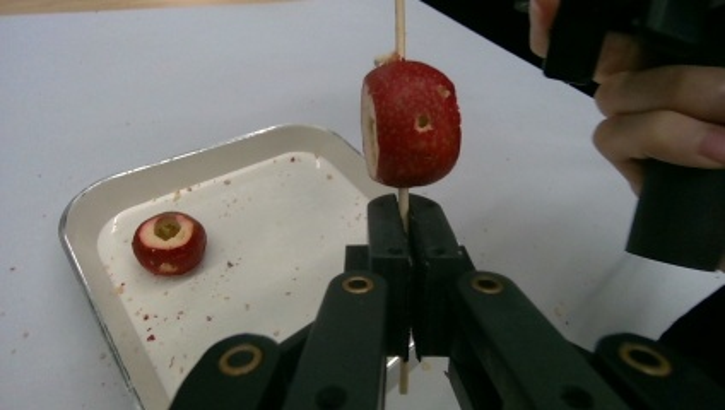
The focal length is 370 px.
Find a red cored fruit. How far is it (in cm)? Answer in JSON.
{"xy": [170, 236], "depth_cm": 16.4}
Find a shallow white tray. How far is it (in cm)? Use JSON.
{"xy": [276, 188], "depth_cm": 21.7}
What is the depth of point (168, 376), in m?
0.14
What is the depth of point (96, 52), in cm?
28.6
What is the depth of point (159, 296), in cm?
15.9
